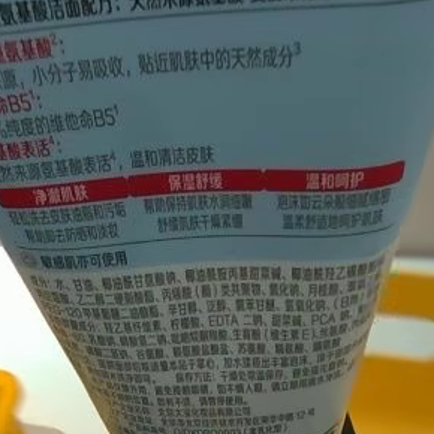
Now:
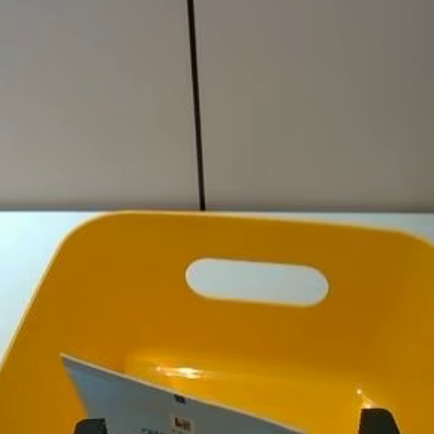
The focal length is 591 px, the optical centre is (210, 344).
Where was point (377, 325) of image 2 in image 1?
out of view
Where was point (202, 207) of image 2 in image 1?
hidden
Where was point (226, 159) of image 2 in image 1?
hidden
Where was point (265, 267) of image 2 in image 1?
hidden
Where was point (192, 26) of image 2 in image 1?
hidden
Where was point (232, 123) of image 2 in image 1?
hidden
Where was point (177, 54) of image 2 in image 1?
hidden
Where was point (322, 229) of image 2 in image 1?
out of view
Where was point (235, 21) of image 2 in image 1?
hidden
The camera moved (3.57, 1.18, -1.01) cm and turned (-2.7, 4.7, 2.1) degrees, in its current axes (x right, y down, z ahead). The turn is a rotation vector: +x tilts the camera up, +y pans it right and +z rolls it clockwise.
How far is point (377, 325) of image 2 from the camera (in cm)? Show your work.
Match in image 1: out of view, so can't triangulate
Depth ≈ 35.7 cm
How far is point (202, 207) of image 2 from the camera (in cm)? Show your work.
Match in image 1: hidden, so can't triangulate
Depth ≈ 51.7 cm
